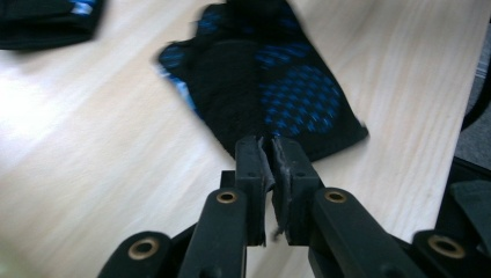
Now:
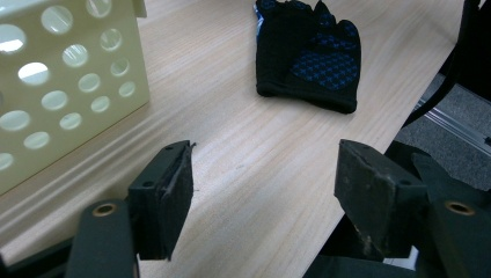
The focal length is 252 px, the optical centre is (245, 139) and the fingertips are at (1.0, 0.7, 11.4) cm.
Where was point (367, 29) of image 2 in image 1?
[354, 45]
